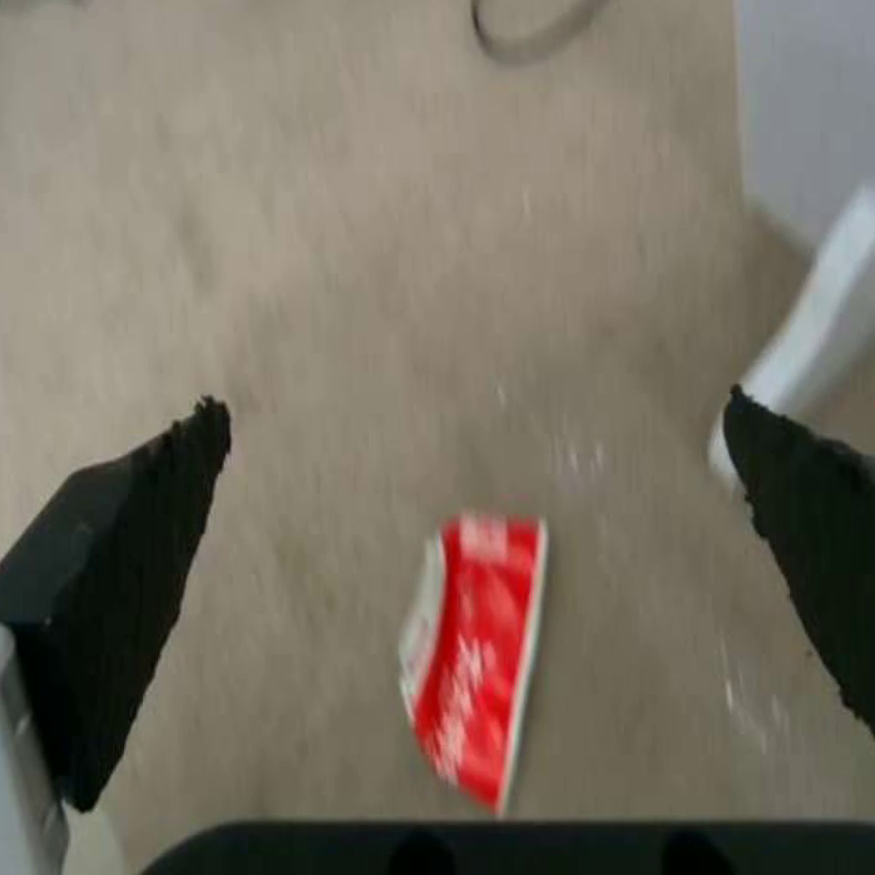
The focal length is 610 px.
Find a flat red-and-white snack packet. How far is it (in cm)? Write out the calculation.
Pixel: (480, 651)
Edges: (400, 647), (532, 669)
Span in pixels = sqrt((532 - 400)^2 + (669 - 647)^2) = 134 px
Actual span: about 10.0 cm
Distance from the camera = focal length * actual span / span in pixels = 610 * 10.0 / 134 = 45.5 cm
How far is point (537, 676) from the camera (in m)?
0.45
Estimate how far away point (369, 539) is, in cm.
55.5
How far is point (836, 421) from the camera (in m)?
0.41
